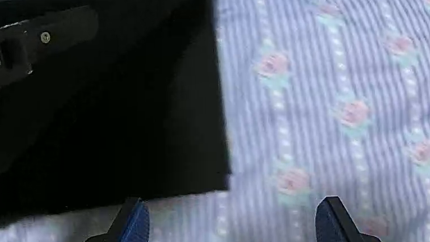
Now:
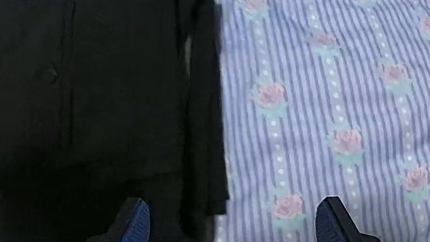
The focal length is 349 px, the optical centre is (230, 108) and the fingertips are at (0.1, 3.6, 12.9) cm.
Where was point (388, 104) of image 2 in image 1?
[395, 75]
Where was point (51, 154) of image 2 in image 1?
[43, 134]
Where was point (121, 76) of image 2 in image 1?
[115, 49]
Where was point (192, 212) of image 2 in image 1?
[193, 188]
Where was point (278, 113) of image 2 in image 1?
[281, 83]
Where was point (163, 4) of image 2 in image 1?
out of view
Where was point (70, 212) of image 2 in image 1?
[64, 192]
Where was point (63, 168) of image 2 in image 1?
[56, 146]
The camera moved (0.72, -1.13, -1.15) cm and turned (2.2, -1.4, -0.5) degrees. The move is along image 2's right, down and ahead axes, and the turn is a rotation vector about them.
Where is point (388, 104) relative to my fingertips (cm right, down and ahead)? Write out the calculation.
Same point in image 1: (395, 75)
Lens distortion: too large to triangulate
Estimated depth ≈ 25.2 cm
Right of the camera ≈ 12.3 cm
Down from the camera ≈ -0.3 cm
Offset = (right, down, depth) − fingertips = (12.3, -0.3, 25.2) − (0.1, 3.6, 12.9) = (12.2, -3.9, 12.3) cm
Between the fingers? no
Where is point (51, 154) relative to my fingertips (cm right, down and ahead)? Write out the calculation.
Same point in image 1: (43, 134)
Lens distortion: too large to triangulate
Estimated depth ≈ 27.0 cm
Right of the camera ≈ -15.4 cm
Down from the camera ≈ 4.0 cm
Offset = (right, down, depth) − fingertips = (-15.4, 4.0, 27.0) − (0.1, 3.6, 12.9) = (-15.5, 0.4, 14.1) cm
Between the fingers? no
